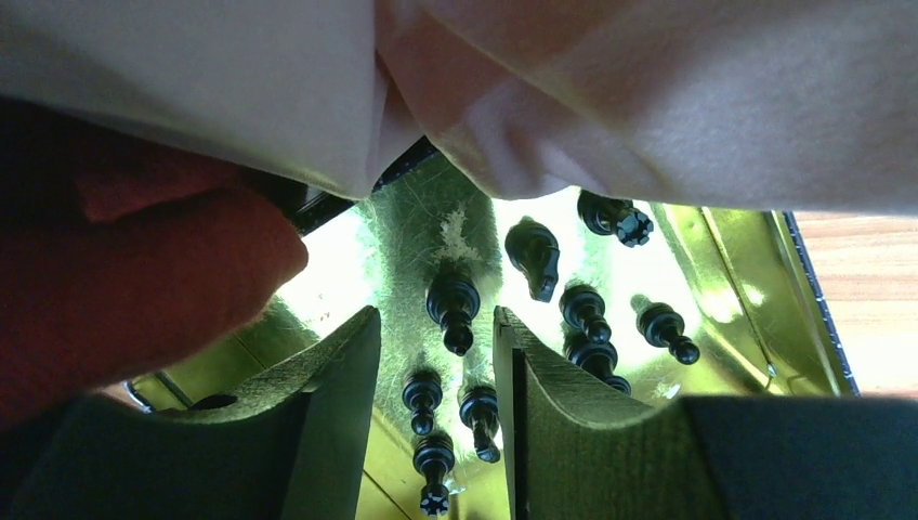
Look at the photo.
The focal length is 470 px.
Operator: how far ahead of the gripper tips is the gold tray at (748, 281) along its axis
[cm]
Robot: 2.4
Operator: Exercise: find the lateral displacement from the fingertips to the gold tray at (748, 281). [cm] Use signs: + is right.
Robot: 11.6
